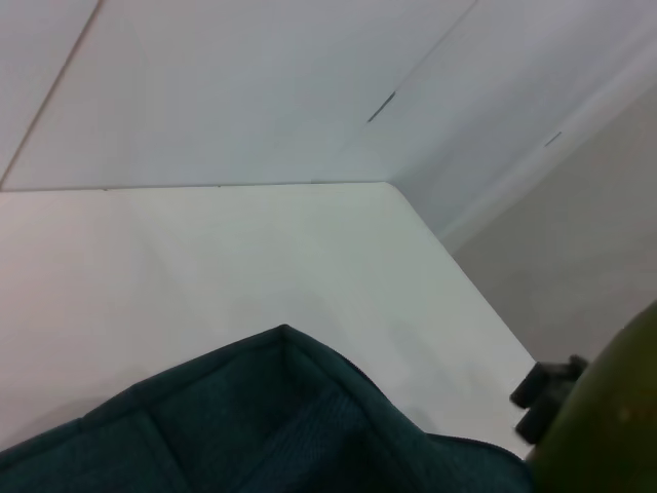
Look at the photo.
The range from the camera to the spot at pixel x=190, y=355 is 454 millimetres.
The nearer to the camera, of the spot at pixel x=467, y=262 and the spot at pixel x=324, y=53, is the spot at pixel x=324, y=53.
Along the camera's viewing axis, the spot at pixel x=213, y=328 is 488 millimetres out.
As far as I can tell, the spot at pixel x=272, y=65 is 491 millimetres from the camera.
Measured in 3D, the distance from the spot at pixel x=639, y=282 to the spot at pixel x=272, y=65 is 1167 millimetres.
In this image, the depth of the spot at pixel x=474, y=189 is roughly 1222 millimetres.
Looking through the camera, the spot at pixel x=639, y=282 is about 1376 millimetres away.
